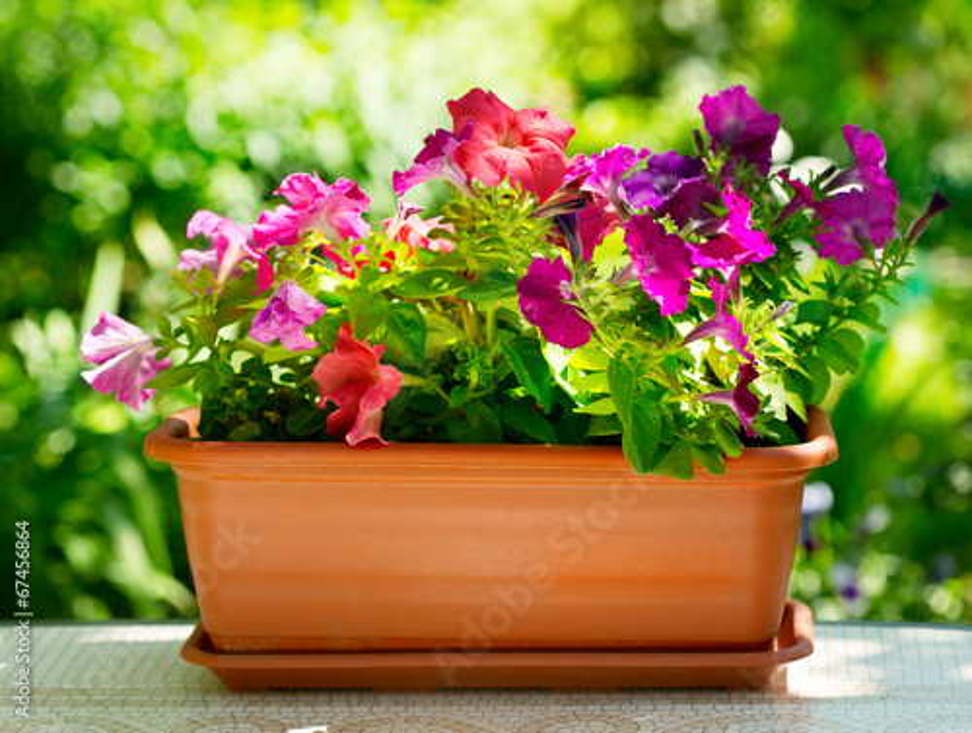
camera range to the pot rim ... 39.5 inches
the green leaf located at (430, 284) camera distance ... 40.5 inches
true distance the terracotta planter box located at (485, 545) to the pot rim located at (459, 453) ... 2.3 inches
lens-to-terracotta planter box distance ... 40.2 inches
